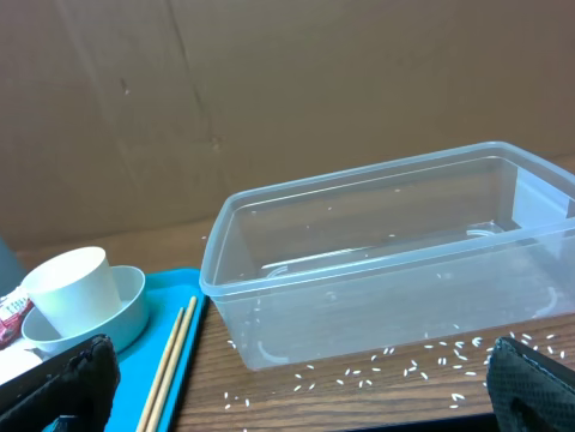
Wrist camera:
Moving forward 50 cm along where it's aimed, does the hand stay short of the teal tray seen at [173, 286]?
No.
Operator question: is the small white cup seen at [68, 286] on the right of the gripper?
No.
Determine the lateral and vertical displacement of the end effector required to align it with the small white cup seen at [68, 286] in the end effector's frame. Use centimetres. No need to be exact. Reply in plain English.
The gripper should go 21 cm to the left and 13 cm down.
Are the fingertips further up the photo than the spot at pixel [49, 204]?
No.
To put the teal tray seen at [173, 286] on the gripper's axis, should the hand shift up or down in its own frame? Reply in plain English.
In gripper coordinates, the vertical direction toward the teal tray seen at [173, 286] is down.
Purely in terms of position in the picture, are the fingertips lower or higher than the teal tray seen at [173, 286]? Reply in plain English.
The fingertips are lower in the picture.
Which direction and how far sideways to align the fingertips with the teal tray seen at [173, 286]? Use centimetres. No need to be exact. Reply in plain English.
Something like 16 cm to the left.
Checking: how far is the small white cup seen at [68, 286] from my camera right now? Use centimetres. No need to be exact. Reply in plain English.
35 cm, roughly.
